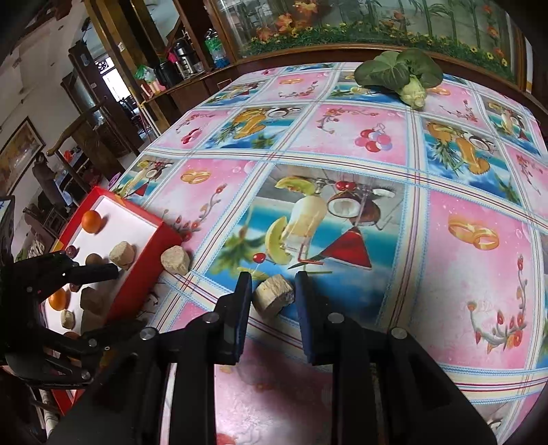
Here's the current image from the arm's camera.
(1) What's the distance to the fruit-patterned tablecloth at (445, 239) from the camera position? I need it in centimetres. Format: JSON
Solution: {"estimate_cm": 11.0}
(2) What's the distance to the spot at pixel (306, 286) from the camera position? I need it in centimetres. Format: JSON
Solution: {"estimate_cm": 10.2}
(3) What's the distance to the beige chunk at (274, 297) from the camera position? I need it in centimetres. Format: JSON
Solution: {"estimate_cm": 11.0}
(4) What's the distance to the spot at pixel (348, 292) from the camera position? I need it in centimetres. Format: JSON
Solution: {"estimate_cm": 11.6}
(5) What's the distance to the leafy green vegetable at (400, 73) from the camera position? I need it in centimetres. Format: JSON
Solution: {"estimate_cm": 19.1}
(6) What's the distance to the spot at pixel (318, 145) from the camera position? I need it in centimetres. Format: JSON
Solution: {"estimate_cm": 20.6}
